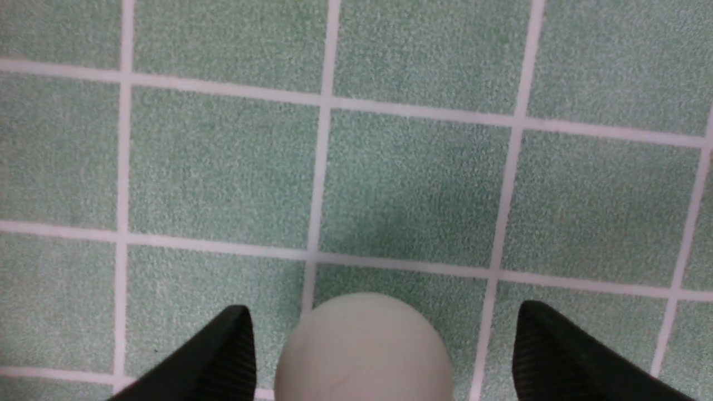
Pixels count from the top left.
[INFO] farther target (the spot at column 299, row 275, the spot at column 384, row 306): spot at column 299, row 275
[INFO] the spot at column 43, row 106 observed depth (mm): 124
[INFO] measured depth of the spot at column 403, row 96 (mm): 126
